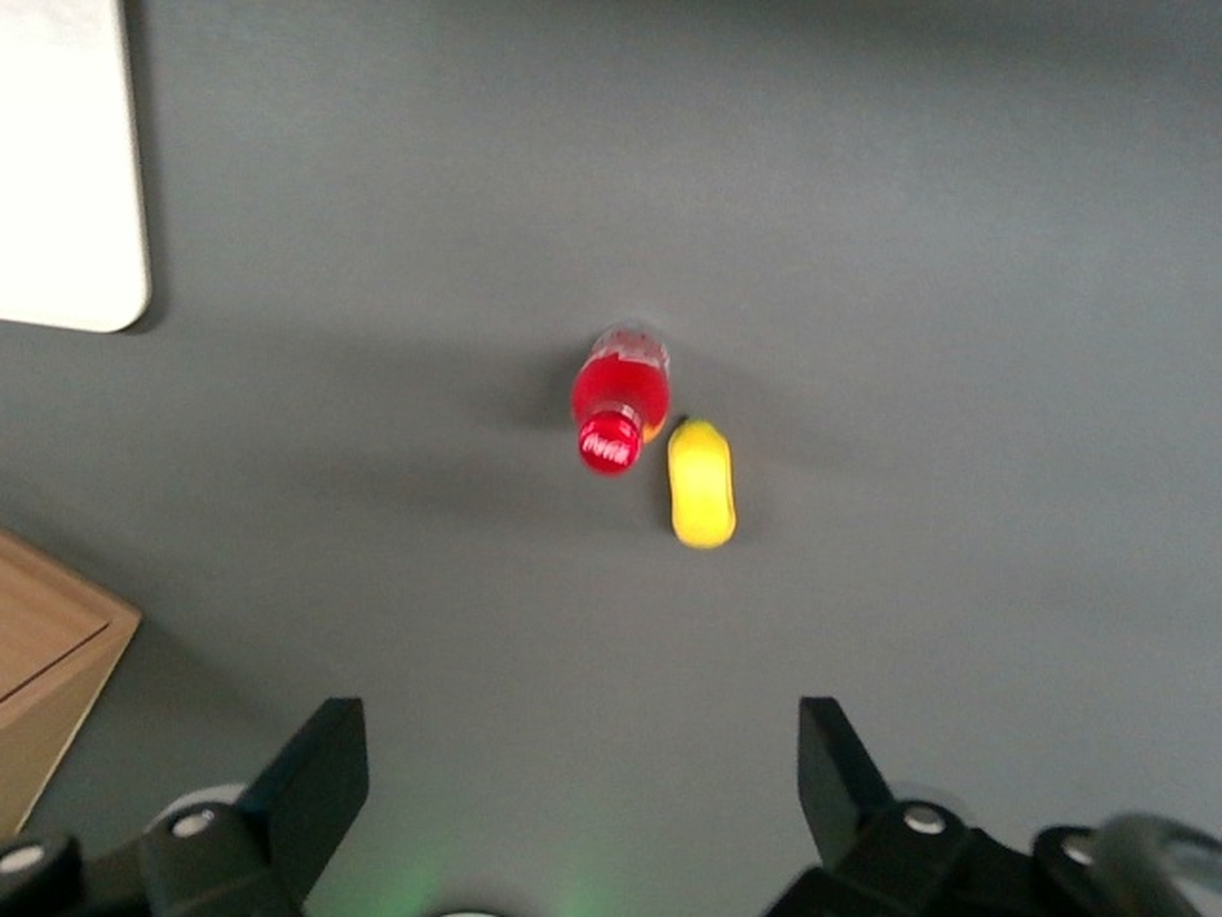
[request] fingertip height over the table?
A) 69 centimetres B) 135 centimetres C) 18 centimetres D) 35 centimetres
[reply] D
